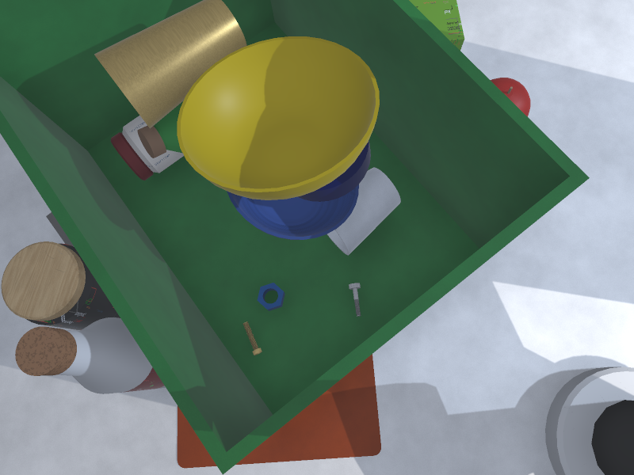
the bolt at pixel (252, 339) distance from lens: 51.9 cm
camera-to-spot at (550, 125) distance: 57.6 cm
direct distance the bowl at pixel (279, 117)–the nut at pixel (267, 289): 18.2 cm
